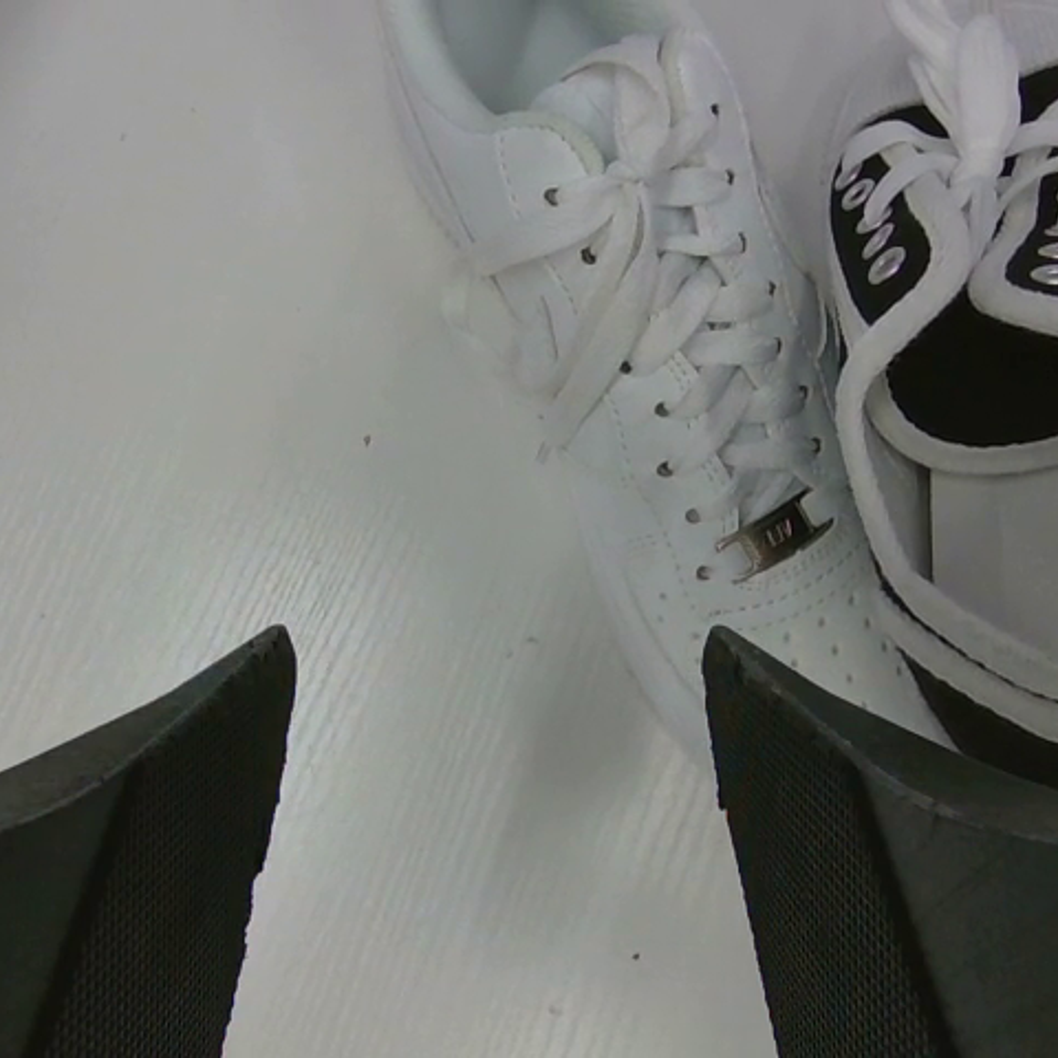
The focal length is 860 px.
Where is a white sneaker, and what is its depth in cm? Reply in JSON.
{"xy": [633, 287], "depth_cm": 17.7}
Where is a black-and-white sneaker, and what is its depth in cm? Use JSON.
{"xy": [1021, 181], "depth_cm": 19.8}
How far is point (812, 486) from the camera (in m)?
0.20
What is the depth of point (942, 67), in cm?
20.6
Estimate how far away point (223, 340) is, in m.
0.29
